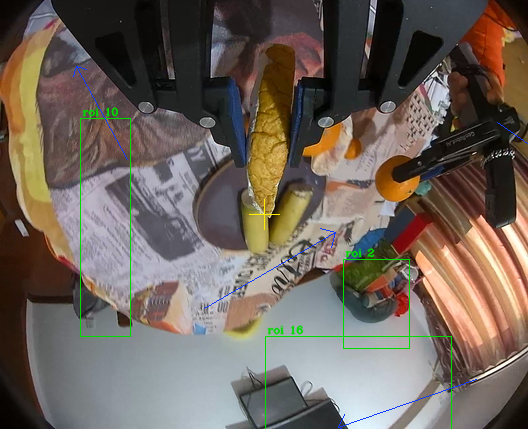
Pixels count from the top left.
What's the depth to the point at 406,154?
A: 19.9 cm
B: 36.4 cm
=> B: 36.4 cm
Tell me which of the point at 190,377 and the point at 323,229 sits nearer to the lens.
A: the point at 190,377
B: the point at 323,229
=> B: the point at 323,229
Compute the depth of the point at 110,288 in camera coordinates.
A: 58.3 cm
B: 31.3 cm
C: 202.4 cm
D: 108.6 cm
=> B: 31.3 cm
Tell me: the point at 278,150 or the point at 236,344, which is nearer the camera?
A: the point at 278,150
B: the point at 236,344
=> A: the point at 278,150
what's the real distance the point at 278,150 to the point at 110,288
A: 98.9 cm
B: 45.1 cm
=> B: 45.1 cm
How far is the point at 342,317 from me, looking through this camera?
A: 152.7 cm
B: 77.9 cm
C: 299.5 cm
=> A: 152.7 cm
